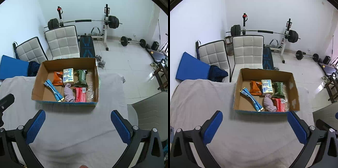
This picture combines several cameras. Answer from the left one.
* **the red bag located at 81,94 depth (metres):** 0.407
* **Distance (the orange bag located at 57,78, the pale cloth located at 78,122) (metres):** 0.271
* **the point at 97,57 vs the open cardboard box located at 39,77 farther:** point at 97,57
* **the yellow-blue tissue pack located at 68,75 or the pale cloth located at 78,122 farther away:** yellow-blue tissue pack
